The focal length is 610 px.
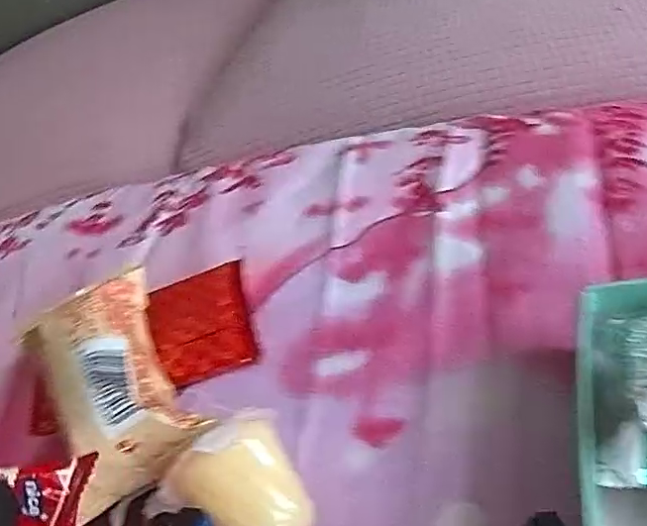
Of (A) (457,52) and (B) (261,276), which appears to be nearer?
(B) (261,276)

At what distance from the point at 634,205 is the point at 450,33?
0.686 feet

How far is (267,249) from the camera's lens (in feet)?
0.950

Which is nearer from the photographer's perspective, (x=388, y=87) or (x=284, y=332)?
(x=284, y=332)

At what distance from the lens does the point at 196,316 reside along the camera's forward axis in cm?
26.1

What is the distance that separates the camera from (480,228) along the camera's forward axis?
255mm

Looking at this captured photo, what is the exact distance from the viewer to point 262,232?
299 mm

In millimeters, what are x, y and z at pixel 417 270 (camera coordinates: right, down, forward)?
(39, 3, 249)

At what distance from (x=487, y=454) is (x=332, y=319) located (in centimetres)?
8.8

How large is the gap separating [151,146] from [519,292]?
0.366m

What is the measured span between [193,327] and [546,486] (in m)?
0.158

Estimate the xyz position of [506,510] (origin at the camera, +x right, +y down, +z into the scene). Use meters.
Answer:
(0.055, 0.074, 0.166)

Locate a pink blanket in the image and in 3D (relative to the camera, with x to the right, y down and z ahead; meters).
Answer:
(401, 454), at (0.026, 0.063, 0.193)

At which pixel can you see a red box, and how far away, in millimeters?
(203, 320), 258 millimeters

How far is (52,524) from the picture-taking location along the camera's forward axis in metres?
0.150

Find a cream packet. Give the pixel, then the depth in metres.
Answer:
[114, 374], 0.209 metres

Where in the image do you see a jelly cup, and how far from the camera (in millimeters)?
(248, 488), 171 millimeters

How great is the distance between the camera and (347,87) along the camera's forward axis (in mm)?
395

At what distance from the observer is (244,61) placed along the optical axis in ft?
1.627

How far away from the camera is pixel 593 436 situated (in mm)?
146

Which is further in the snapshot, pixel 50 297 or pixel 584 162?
pixel 50 297
